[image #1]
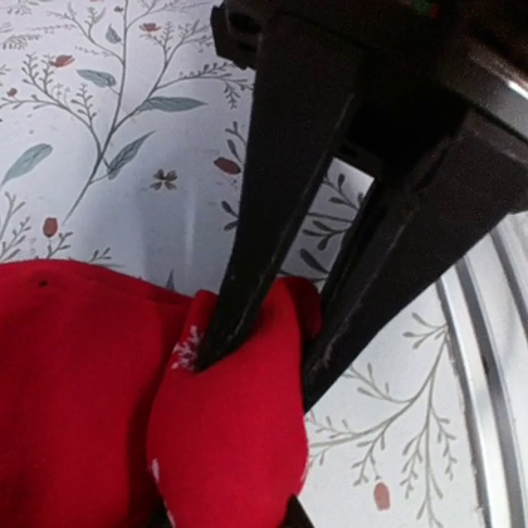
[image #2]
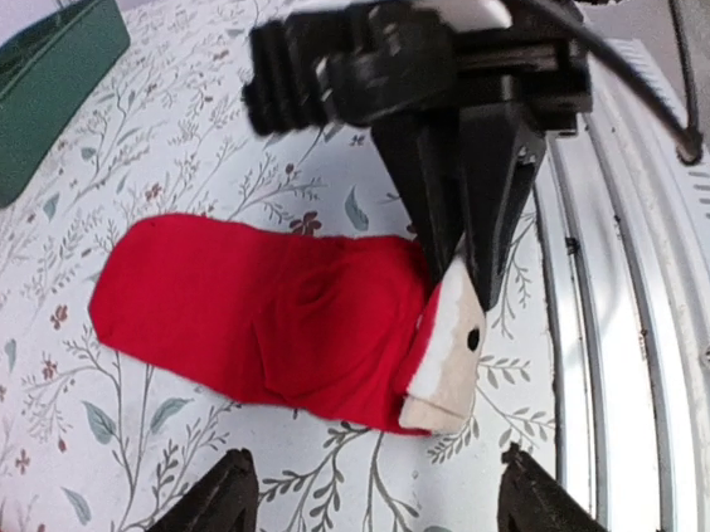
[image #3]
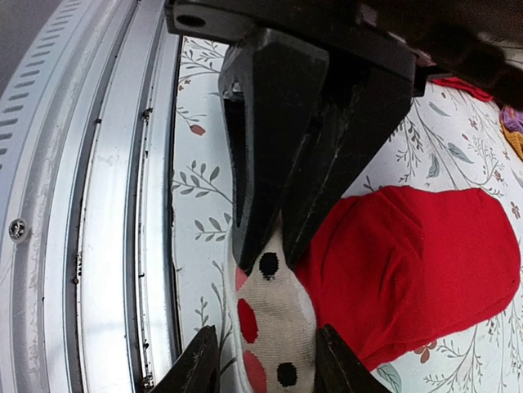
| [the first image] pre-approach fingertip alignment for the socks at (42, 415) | 1.8 inches to the left, 0.7 inches up |
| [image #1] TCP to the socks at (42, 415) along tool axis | 0.5 inches |
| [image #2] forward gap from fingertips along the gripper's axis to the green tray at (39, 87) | 11.1 inches |
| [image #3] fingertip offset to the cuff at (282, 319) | 0.2 inches to the right, 0.5 inches up, 0.1 inches back |
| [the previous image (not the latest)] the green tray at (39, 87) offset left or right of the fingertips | 12.8 inches to the left |
